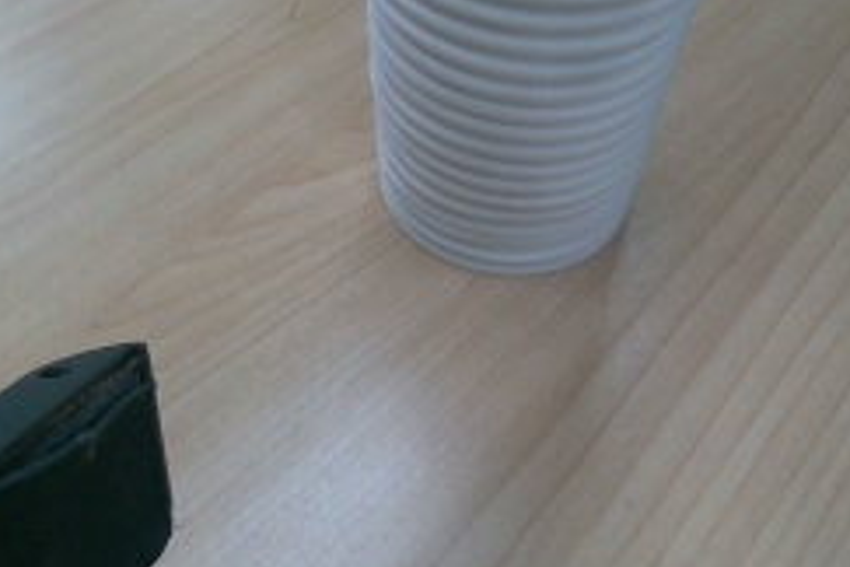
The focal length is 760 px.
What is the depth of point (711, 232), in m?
0.21
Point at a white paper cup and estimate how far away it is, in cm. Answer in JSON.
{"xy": [526, 47], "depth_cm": 14.2}
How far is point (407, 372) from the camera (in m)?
0.18
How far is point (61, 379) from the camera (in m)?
0.08
